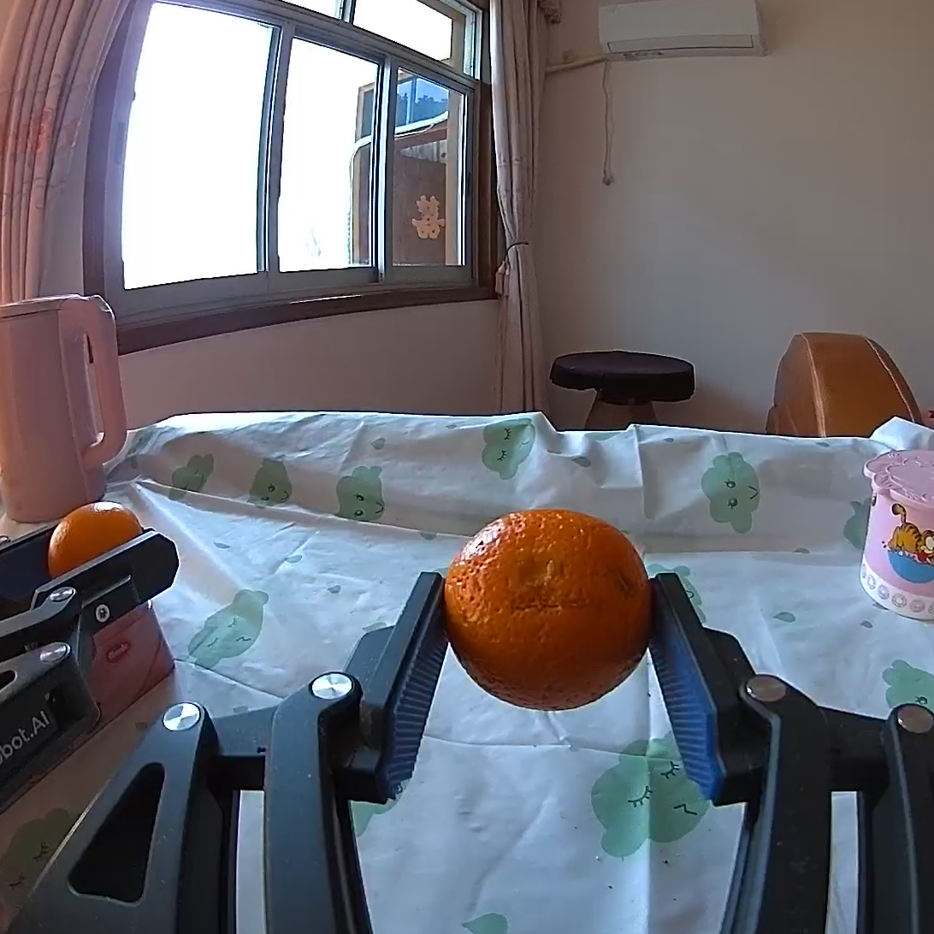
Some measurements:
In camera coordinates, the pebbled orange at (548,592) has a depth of 98 millimetres.
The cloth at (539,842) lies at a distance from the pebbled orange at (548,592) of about 122 millimetres.
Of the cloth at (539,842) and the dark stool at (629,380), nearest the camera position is the cloth.
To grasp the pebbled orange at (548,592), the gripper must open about 43 millimetres.
